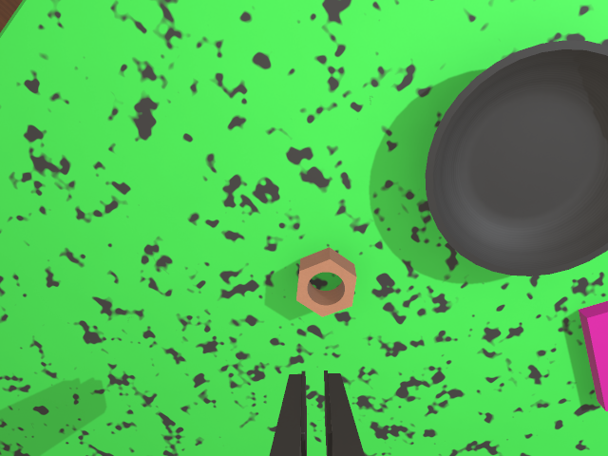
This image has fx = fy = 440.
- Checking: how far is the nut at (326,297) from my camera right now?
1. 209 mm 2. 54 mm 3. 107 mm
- 1
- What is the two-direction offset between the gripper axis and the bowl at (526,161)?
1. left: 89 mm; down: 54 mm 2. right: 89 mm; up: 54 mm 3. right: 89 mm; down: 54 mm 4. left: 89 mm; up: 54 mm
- 2
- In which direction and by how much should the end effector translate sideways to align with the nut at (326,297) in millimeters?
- Right: 7 mm
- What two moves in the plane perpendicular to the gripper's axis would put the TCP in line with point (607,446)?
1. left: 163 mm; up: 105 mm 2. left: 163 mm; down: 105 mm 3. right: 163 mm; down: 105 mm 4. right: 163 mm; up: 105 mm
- 3
